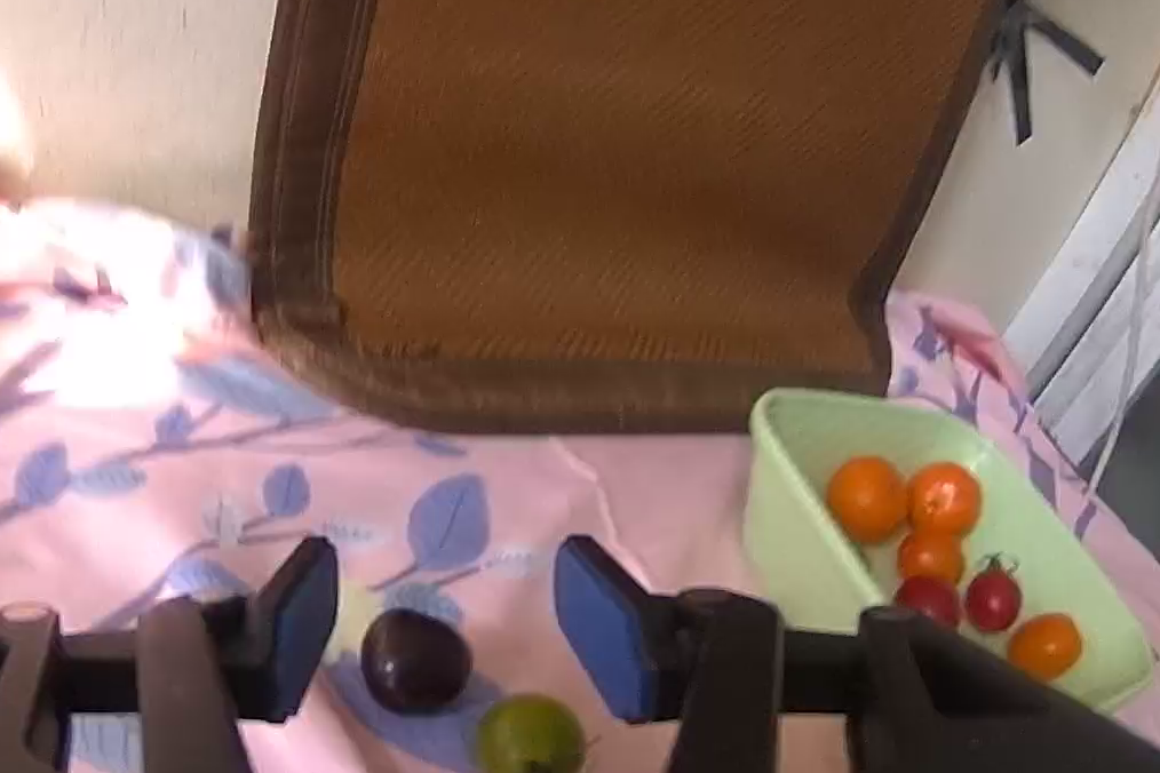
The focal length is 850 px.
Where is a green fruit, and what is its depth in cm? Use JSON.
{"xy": [531, 741], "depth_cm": 19.5}
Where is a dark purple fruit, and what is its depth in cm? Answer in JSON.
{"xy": [416, 663], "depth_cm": 20.7}
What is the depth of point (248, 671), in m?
0.098
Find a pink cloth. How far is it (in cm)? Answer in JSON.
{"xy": [86, 437], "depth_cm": 25.6}
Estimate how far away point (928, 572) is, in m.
0.310
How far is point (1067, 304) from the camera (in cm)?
58.7
